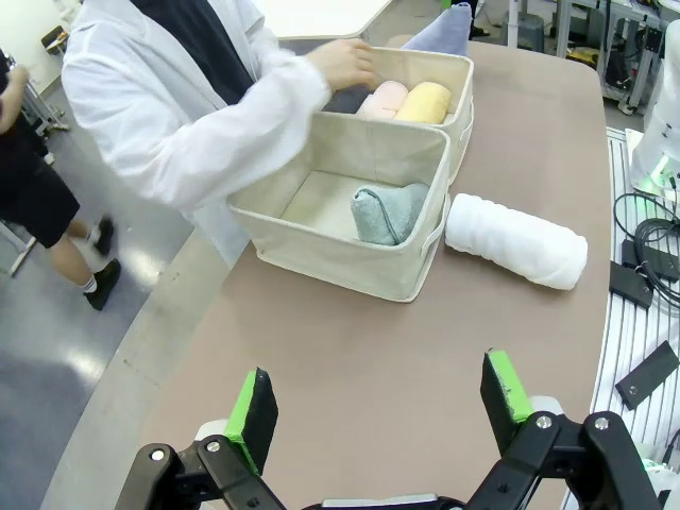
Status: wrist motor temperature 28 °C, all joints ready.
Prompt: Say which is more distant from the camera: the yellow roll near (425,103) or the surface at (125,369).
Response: The surface at (125,369).

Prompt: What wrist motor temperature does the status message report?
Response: The wrist motor temperature is reported as 28 °C.

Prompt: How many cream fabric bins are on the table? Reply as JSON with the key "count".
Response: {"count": 2}

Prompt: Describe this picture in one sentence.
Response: A person in a white coat reaches into one of two cream fabric bins holding rolled cloths on a brown table, with a robot gripper in the foreground.

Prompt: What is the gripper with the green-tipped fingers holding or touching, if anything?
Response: The gripper isn't holding or touching anything.

